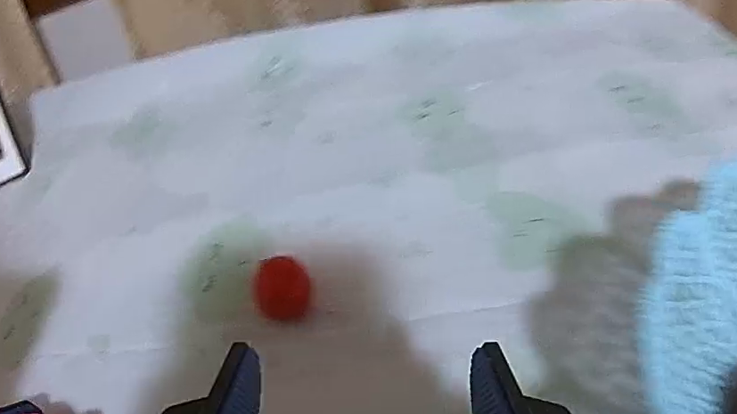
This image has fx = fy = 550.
Comparing the light blue lacy plastic basket at (x=734, y=261) and the red tomato at (x=279, y=285), the smaller distance from the camera belongs to the light blue lacy plastic basket.
